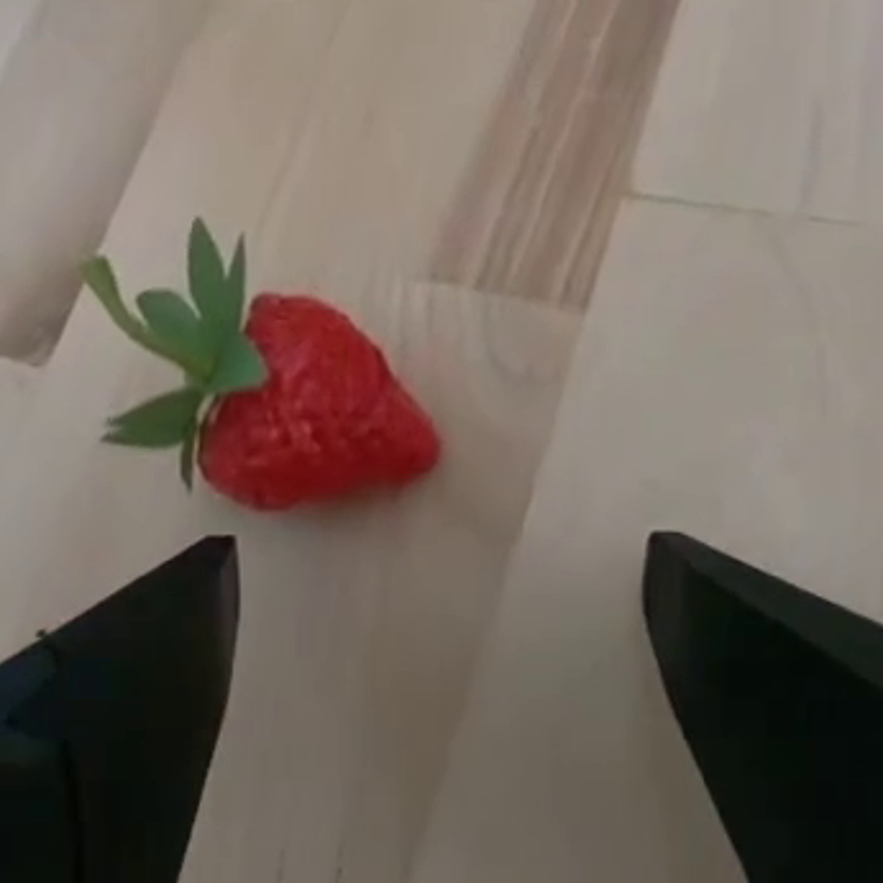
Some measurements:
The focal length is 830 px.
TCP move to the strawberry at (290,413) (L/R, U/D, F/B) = left 0.020 meters; up 0.018 meters; forward 0.011 meters
